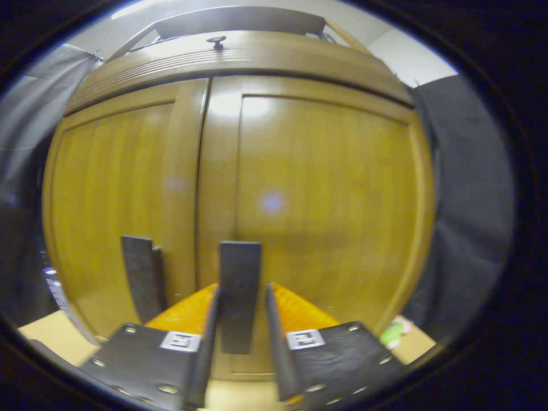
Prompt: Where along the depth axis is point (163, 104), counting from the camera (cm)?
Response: about 14.6 cm

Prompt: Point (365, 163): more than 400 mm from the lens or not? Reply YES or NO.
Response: NO

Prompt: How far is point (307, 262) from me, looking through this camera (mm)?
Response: about 164 mm

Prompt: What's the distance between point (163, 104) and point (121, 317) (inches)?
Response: about 12.5 in

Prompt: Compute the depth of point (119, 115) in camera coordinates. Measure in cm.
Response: about 13.7 cm

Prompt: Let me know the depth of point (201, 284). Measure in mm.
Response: about 152 mm

